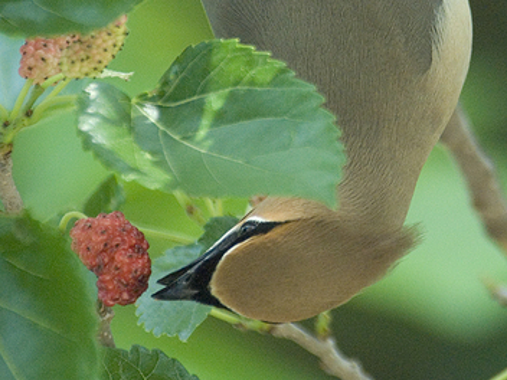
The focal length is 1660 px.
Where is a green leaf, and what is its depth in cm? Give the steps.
Pixel: (239, 127)
Edges: (138, 97), (343, 161)
Apparent span = sqrt((343 - 138)**2 + (161 - 97)**2) = 215 px
True span ~ 4.0 cm
Depth = focal length * true span / apparent span = 1660 * 4.0 / 215 = 30.9 cm
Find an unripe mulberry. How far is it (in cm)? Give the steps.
Pixel: (72, 53)
Edges: (19, 68), (124, 39)
Apparent span = sqrt((124 - 19)**2 + (68 - 39)**2) = 109 px
True span ~ 2.2 cm
Depth = focal length * true span / apparent span = 1660 * 2.2 / 109 = 33.5 cm
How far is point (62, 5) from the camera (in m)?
0.305
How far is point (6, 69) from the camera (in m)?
0.364
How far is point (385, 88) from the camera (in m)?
0.514
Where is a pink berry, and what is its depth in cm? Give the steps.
Pixel: (113, 256)
Edges: (92, 218), (136, 300)
Apparent span = sqrt((136 - 92)**2 + (300 - 218)**2) = 93 px
True span ~ 2.0 cm
Depth = focal length * true span / apparent span = 1660 * 2.0 / 93 = 35.7 cm
